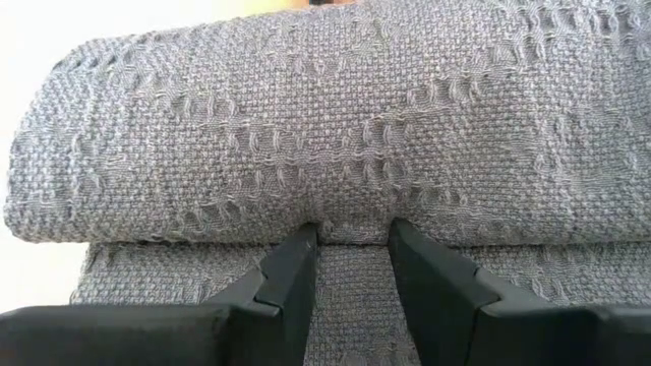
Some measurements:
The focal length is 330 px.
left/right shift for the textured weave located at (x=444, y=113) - Right by 2.4 centimeters.
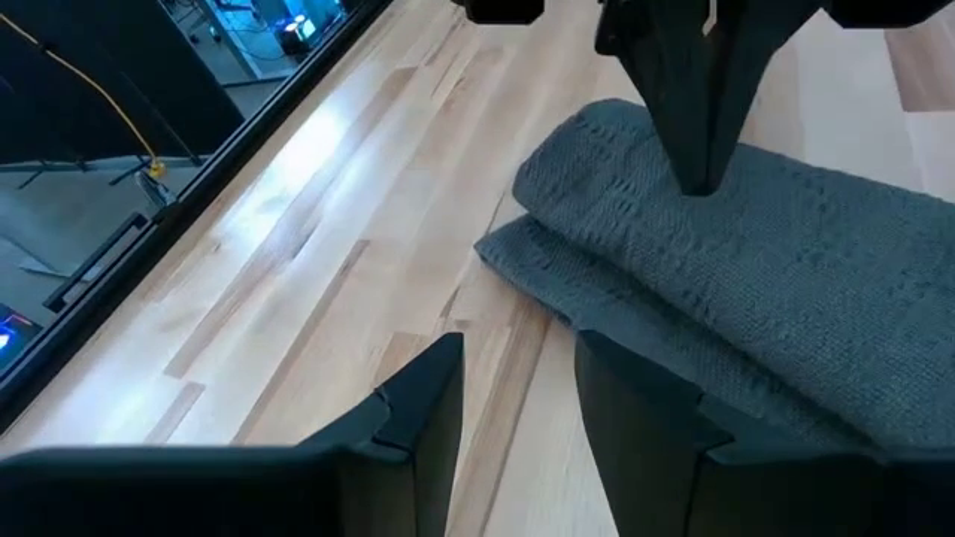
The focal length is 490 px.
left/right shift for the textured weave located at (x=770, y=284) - Right by 9.7 centimeters.
